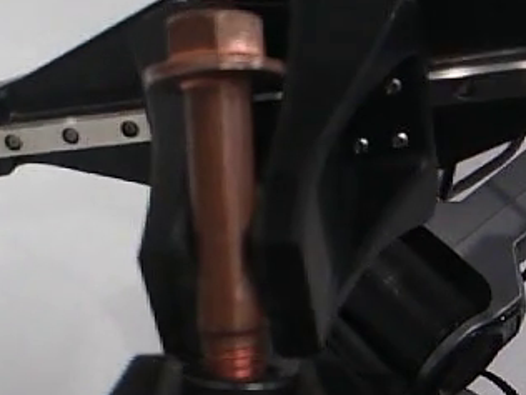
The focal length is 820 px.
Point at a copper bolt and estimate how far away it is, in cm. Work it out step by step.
Location: (213, 42)
Edges: (200, 337), (216, 9)
Apparent size = sqrt((216 - 200)^2 + (337 - 9)^2) = 328 px
Physical size ≈ 4.5 cm
Distance = focal length * physical size / apparent size = 820 * 4.5 / 328 = 11.2 cm
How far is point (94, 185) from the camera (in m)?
0.678
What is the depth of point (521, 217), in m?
0.474
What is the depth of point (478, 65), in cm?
17.1
